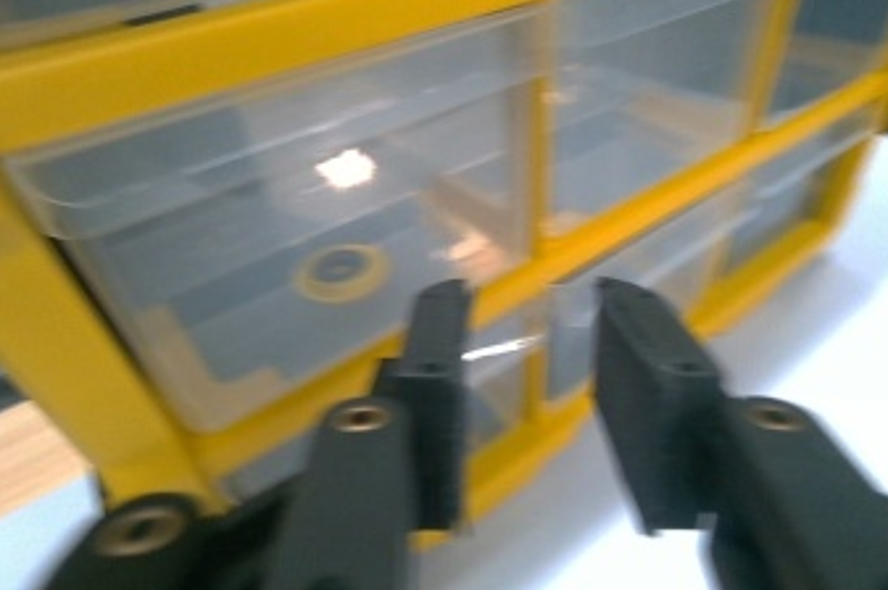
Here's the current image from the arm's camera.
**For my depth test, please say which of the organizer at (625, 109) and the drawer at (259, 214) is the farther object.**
The organizer

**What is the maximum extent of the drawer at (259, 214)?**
114 millimetres

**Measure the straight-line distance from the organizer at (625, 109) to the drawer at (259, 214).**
126 millimetres

